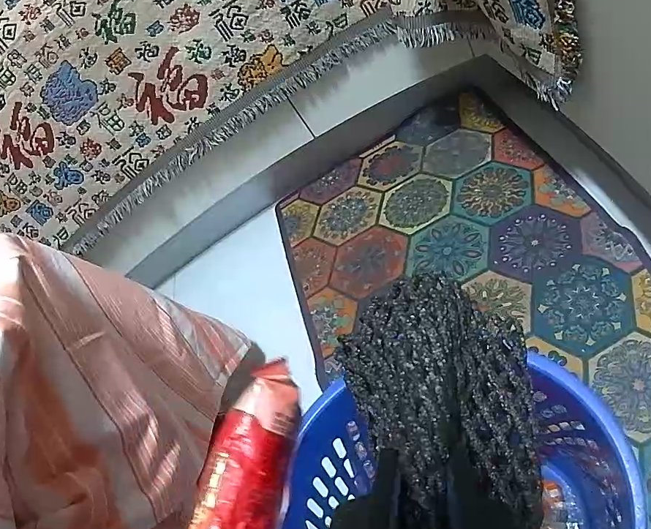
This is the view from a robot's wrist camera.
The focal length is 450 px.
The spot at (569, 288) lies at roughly 52.3 centimetres from the camera.
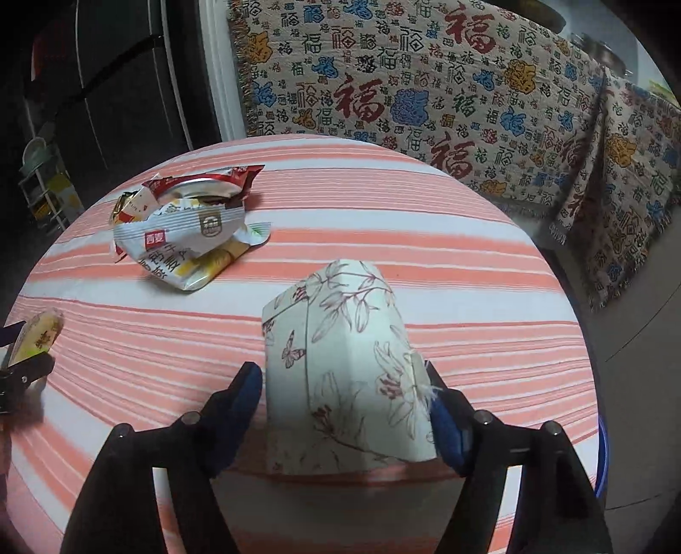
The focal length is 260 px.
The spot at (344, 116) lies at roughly 53.6 centimetres from the camera.
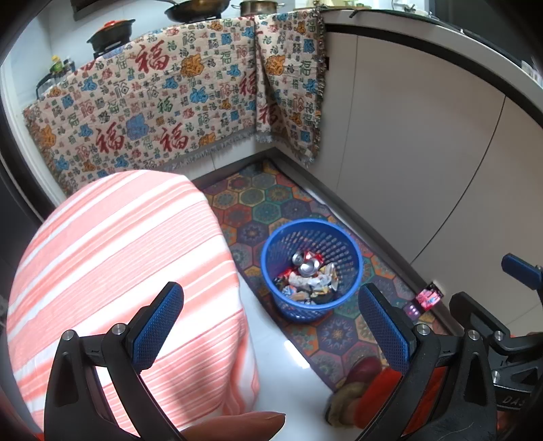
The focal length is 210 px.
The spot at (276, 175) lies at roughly 109.3 centimetres from the camera.
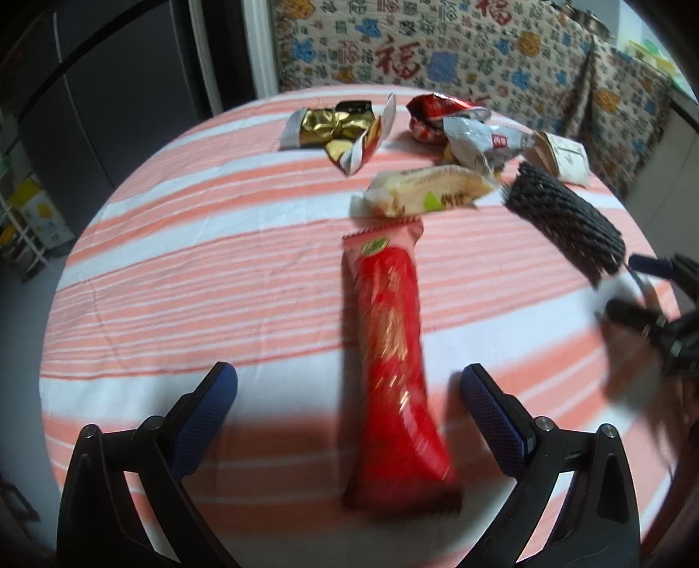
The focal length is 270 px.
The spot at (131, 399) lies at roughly 9.6 centimetres from the camera.
